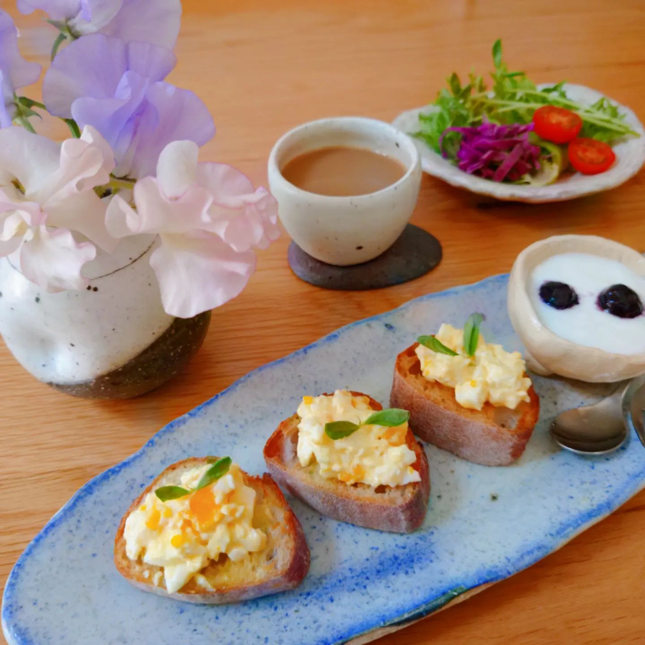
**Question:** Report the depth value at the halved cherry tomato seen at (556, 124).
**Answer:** 55.1 centimetres.

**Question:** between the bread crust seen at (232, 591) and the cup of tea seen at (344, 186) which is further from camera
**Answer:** The cup of tea.

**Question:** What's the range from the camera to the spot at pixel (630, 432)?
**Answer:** 42.6 centimetres.

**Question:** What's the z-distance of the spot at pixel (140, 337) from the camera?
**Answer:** 41.3 centimetres.

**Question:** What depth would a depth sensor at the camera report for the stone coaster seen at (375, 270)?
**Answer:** 50.9 centimetres.

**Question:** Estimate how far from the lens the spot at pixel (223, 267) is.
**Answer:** 35.8 centimetres.

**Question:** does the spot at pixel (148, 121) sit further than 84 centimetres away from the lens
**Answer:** Nope.

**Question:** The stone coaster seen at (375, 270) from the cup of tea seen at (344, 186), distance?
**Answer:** 4.9 centimetres.

